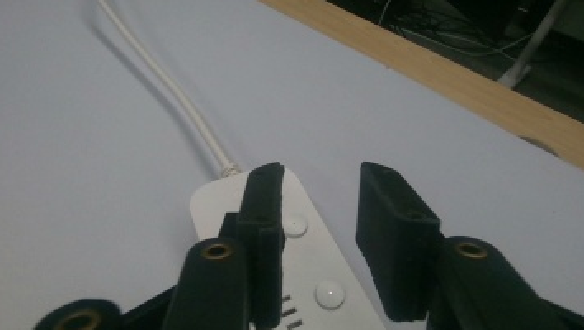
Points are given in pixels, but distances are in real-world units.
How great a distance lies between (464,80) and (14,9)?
463 mm

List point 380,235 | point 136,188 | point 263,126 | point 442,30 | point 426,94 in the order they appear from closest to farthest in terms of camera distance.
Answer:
point 380,235
point 136,188
point 263,126
point 426,94
point 442,30

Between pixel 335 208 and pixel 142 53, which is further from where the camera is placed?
pixel 142 53

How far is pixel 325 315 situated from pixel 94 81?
0.889 feet

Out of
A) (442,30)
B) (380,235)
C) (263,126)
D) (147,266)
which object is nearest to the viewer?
(380,235)

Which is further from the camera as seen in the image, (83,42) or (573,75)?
(573,75)

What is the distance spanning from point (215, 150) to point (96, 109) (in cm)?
11.6

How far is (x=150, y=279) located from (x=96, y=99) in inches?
6.63

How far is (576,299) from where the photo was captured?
21.2 centimetres

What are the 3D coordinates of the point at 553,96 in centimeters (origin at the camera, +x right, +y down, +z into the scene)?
(100.5, -26.3, 140.4)

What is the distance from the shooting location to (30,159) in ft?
0.803

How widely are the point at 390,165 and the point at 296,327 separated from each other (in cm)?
14.7

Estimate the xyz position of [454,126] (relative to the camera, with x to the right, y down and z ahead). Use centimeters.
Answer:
(13.3, -3.2, 29.8)

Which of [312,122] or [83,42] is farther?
[83,42]

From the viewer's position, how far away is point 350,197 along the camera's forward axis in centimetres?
24.6

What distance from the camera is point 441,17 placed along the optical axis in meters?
1.781

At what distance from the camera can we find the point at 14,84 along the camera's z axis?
291 mm

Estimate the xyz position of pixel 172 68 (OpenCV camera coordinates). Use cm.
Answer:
(-10.8, -8.7, 32.0)

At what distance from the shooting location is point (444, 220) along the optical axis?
9.43 inches

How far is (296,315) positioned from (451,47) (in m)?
1.729

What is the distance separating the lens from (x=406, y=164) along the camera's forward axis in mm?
269

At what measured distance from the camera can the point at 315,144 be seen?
27.4cm

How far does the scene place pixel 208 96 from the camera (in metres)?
0.300
